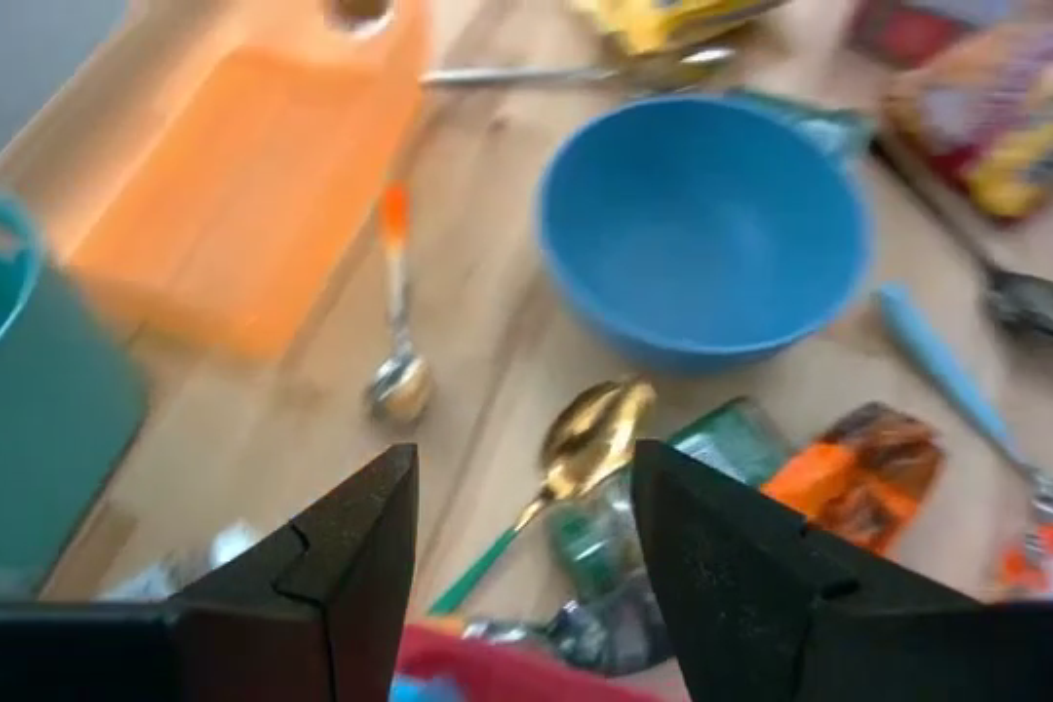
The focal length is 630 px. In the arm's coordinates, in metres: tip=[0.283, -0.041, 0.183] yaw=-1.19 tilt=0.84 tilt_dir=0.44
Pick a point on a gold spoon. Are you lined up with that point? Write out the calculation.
Gold spoon: pixel (591, 435)
Going straight down, the gripper lands at: (524, 604)
Offset right in the picture ≈ 0.034 m
Offset up in the picture ≈ 0.068 m
Picture right, in the arm's axes = (cos(yaw), sin(yaw)) = (cos(-1.19), sin(-1.19)) = (0.372, -0.928)
Picture up, in the arm's axes = (-sin(yaw), cos(yaw)) = (0.928, 0.372)
Move = offset right · picture right + offset up · picture up = 0.034 · (0.372, -0.928) + 0.068 · (0.928, 0.372) = (0.076, -0.006) m
Goal = tip + move = (0.283, -0.041) + (0.076, -0.006) = (0.359, -0.047) m
Distance to move = √(0.076² + (-0.006)²) = 0.076 m
Lined up (within 0.02 m)? 0.076 ≥ 0.02, so no
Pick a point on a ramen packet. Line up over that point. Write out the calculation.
Ramen packet: pixel (857, 480)
Going straight down, the gripper lands at: (524, 604)
Offset right in the picture ≈ 0.142 m
Offset up in the picture ≈ 0.042 m
Picture right, in the arm's axes = (cos(yaw), sin(yaw)) = (cos(-1.19), sin(-1.19)) = (0.372, -0.928)
Picture up, in the arm's axes = (-sin(yaw), cos(yaw)) = (0.928, 0.372)
Move = offset right · picture right + offset up · picture up = 0.142 · (0.372, -0.928) + 0.042 · (0.928, 0.372) = (0.092, -0.116) m
Goal = tip + move = (0.283, -0.041) + (0.092, -0.116) = (0.375, -0.157) m
Distance to move = √(0.092² + (-0.116)²) = 0.148 m
Lined up before the move (within 0.02 m)? 0.148 ≥ 0.02, so no
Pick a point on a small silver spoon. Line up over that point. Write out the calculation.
Small silver spoon: pixel (400, 389)
Going straight down, the gripper lands at: (524, 604)
Offset right in the picture ≈ -0.058 m
Offset up in the picture ≈ 0.101 m
Picture right, in the arm's axes = (cos(yaw), sin(yaw)) = (cos(-1.19), sin(-1.19)) = (0.372, -0.928)
Picture up, in the arm's axes = (-sin(yaw), cos(yaw)) = (0.928, 0.372)
Move = offset right · picture right + offset up · picture up = -0.058 · (0.372, -0.928) + 0.101 · (0.928, 0.372) = (0.072, 0.091) m
Goal = tip + move = (0.283, -0.041) + (0.072, 0.091) = (0.355, 0.050) m
Distance to move = √(0.072² + 0.091²) = 0.116 m
Lined up before the move (within 0.02 m)? 0.116 ≥ 0.02, so no
